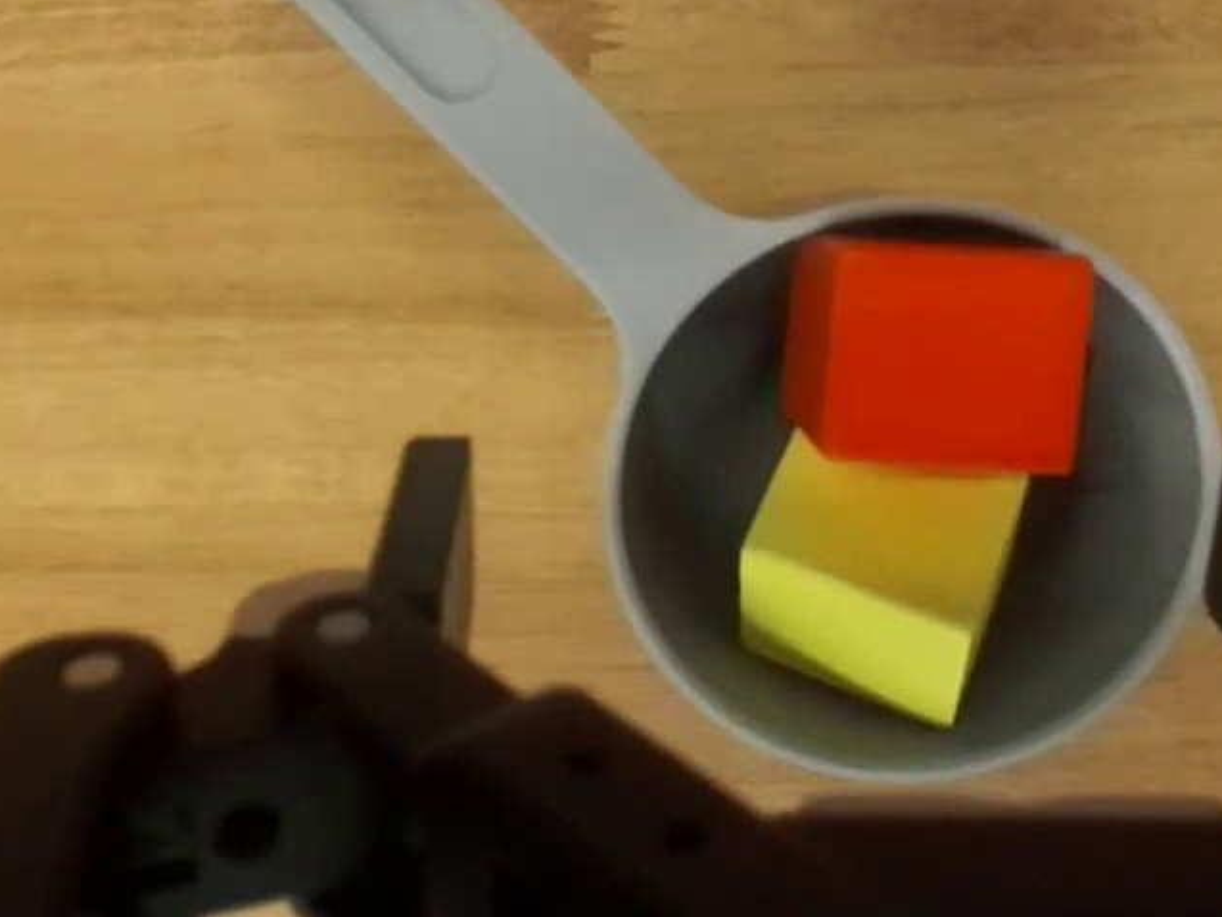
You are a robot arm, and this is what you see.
**Question:** To crop this photo so the red block @ (933, 327) stays in but the cup is cut off, which side should I trim from, right or left?
(A) right
(B) left
**Answer:** (B)

**Question:** If this photo were rotated 180 degrees, would the yellow block @ (873, 547) end up left of centre?
(A) no
(B) yes
**Answer:** (B)

**Question:** If this photo were flipped left to right, which half would the red block @ (933, 327) appear in, left or right?
(A) right
(B) left
**Answer:** (B)

**Question:** If this photo were rotated 180 degrees, would the yellow block @ (873, 547) end up left of centre?
(A) no
(B) yes
**Answer:** (B)

